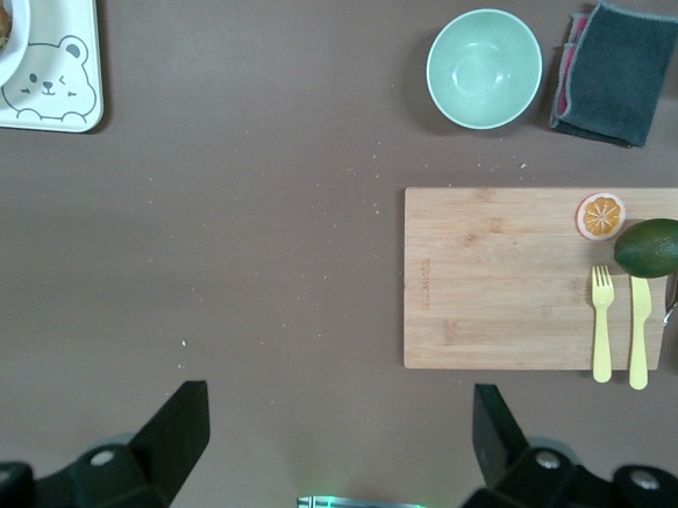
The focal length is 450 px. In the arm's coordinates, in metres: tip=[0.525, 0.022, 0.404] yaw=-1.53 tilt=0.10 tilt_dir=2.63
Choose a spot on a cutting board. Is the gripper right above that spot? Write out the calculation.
Cutting board: pixel (512, 281)
Where the gripper would land: (380, 213)
Offset right in the picture ≈ 0.164 m
Offset up in the picture ≈ -0.085 m
Picture right, in the arm's axes = (cos(yaw), sin(yaw)) = (cos(-1.53), sin(-1.53)) = (0.041, -0.999)
Picture up, in the arm's axes = (-sin(yaw), cos(yaw)) = (0.999, 0.041)
Move = offset right × picture right + offset up × picture up = 0.164 × (0.041, -0.999) + (-0.085) × (0.999, 0.041) = (-0.078, -0.167) m
Target = tip + move = (0.525, 0.022) + (-0.078, -0.167) = (0.447, -0.145) m
Distance to move = √((-0.078)² + (-0.167)²) = 0.184 m
Lined up (within 0.02 m)? 0.184 ≥ 0.02, so no
